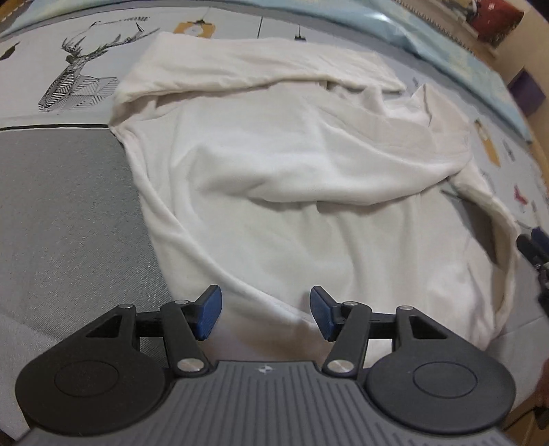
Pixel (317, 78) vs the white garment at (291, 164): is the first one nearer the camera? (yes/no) No
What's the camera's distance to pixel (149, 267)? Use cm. Around 17.8 cm
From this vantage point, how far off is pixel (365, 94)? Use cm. Around 28.6 cm
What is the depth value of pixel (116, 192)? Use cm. Around 19.1 cm
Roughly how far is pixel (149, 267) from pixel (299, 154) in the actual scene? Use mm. Around 157 mm
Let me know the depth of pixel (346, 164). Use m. Around 0.229 m
